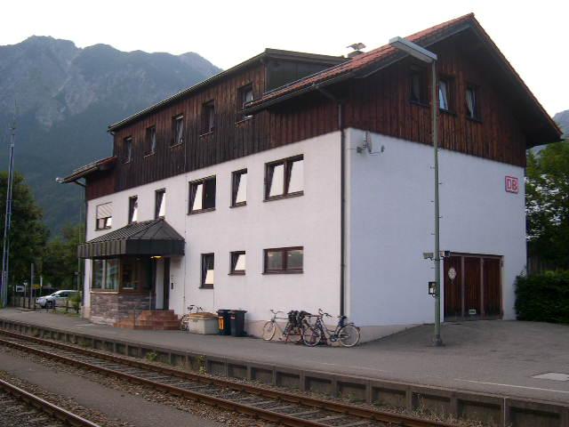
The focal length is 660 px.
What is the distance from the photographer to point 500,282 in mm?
21641

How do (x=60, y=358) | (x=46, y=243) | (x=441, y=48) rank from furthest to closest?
1. (x=46, y=243)
2. (x=441, y=48)
3. (x=60, y=358)

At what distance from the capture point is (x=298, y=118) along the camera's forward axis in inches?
760

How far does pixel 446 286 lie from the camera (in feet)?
64.6

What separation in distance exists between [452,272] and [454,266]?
1.00 meters

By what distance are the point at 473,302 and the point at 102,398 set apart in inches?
515

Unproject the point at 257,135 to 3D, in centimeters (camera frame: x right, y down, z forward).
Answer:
(-87, -249, 2097)

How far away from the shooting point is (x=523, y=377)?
1105cm

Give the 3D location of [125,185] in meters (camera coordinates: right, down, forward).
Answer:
(-7.14, -1.26, 29.50)

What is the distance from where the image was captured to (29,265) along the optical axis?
175ft

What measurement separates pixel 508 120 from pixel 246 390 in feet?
50.6

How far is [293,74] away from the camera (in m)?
21.8

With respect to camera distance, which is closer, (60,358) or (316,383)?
(316,383)

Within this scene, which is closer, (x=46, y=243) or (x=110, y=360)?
(x=110, y=360)

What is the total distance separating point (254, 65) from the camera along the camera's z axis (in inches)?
850

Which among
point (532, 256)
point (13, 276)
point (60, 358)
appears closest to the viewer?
point (60, 358)

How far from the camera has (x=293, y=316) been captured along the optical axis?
17.8 meters

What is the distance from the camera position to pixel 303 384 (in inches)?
453

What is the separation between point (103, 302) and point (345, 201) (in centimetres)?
1369

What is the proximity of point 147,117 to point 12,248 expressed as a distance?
28.4 m

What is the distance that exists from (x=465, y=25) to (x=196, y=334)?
42.2 feet

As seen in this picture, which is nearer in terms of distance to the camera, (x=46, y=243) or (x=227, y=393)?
(x=227, y=393)

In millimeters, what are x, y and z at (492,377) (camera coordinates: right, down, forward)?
(3508, 2760, 11031)
